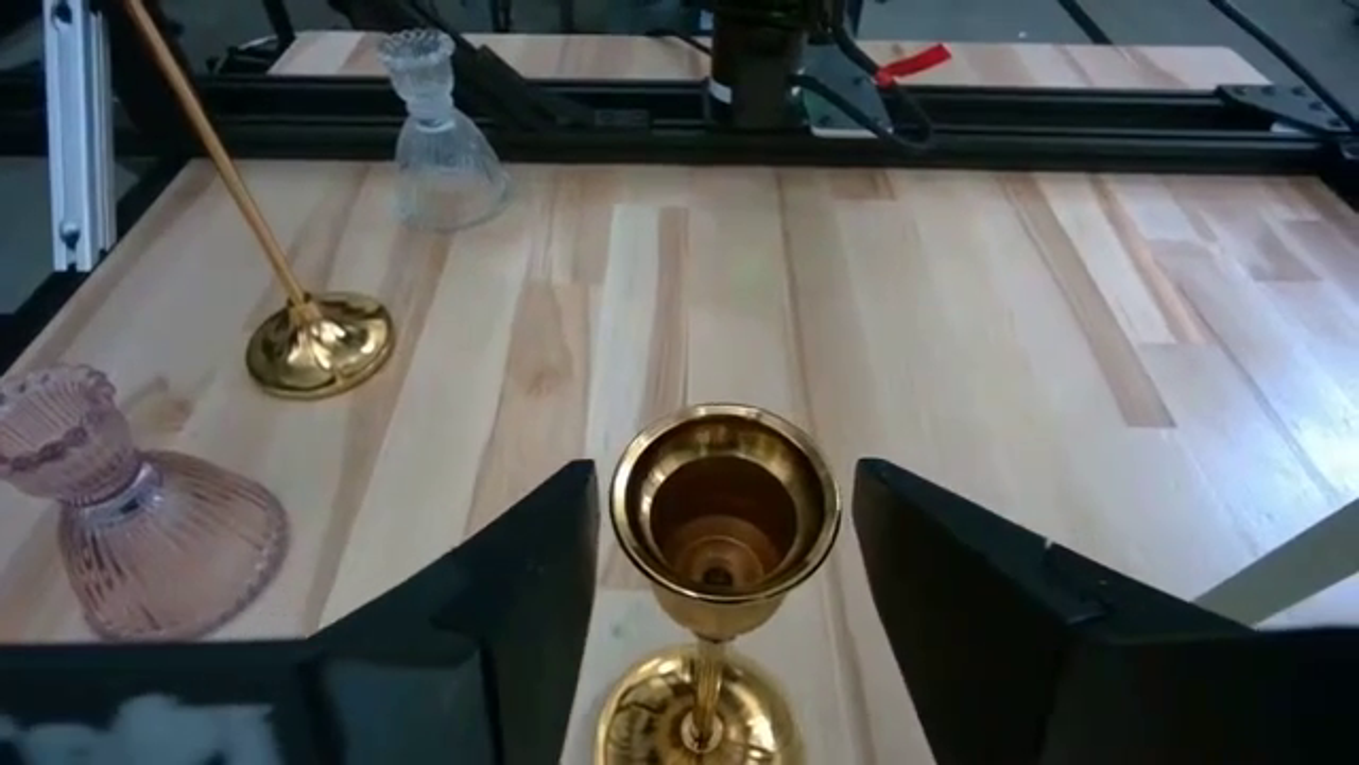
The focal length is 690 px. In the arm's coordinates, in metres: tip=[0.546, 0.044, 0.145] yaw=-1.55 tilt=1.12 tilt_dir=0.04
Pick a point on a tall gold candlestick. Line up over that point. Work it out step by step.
Tall gold candlestick: at (319, 349)
Spot straight below the gripper: (743, 499)
Error right in the image ≈ -0.184 m
Error up in the image ≈ 0.169 m
Image right, in the arm's axes = (cos(yaw), sin(yaw)) = (cos(-1.55), sin(-1.55)) = (0.021, -1.000)
Image up, in the arm's axes = (-sin(yaw), cos(yaw)) = (1.000, 0.021)
Move = error right * image right + error up * image up = -0.184 * (0.021, -1.000) + 0.169 * (1.000, 0.021) = (0.165, 0.188) m
Target = tip + move = (0.546, 0.044) + (0.165, 0.188) = (0.711, 0.232) m
Distance to move = sqrt(0.165^2 + 0.188^2) = 0.250 m
Lined up before moving (within 0.02 m)? 0.250 >= 0.02, so no
